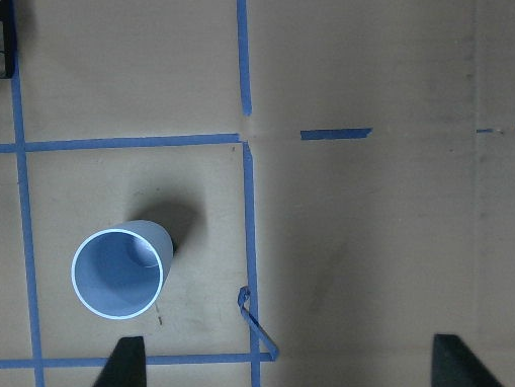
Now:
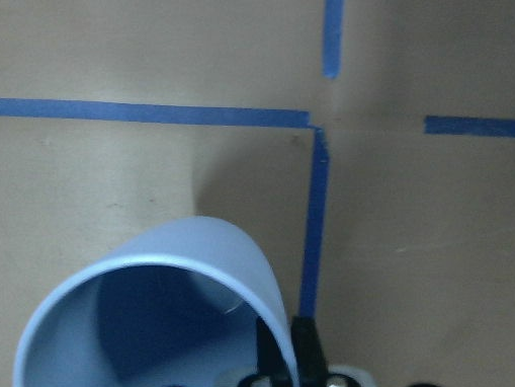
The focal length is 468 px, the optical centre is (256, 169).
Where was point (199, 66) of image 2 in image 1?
[178, 114]
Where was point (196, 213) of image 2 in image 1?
[184, 193]
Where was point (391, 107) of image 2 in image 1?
[281, 127]
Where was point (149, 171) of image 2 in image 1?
[155, 173]
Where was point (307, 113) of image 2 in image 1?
[237, 134]
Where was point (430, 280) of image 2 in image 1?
[317, 222]
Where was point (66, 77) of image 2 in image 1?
[108, 126]
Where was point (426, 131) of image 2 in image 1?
[301, 138]
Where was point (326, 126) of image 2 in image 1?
[248, 140]
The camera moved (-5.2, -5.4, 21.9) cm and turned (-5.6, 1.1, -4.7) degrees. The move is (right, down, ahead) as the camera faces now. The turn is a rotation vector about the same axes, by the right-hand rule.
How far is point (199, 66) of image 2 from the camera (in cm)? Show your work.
In image 1: (178, 114)
Lens distortion: small
With the camera's turn undone = (178, 114) rotated by (5.6, -1.1, 4.7) degrees = (174, 60)
Parallax in x = 174 - 199 = -25 px
Pixels from centre = 174 - 256 = -82 px
Depth = (focal length · move right - pixels from centre · move ahead) / parallax = (468 · (-5.2) - (-82) · 21.9) / (-25) = (-2433.6 - (-1795.8)) / (-25) = -637.8 / (-25) = 25.5 cm
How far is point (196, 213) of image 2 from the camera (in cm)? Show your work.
In image 1: (184, 193)
Lens distortion: small
With the camera's turn undone = (184, 193) rotated by (5.6, -1.1, 4.7) degrees = (175, 141)
Parallax in y = 141 - 213 = -72 px
Pixels from centre = 141 - 169 = -28 px
Depth = (focal length · move down - pixels from centre · move ahead) / parallax = (468 · (-5.4) - (-28) · 21.9) / (-72) = (-2527.2 - (-613.2)) / (-72) = -1914 / (-72) = 26.6 cm
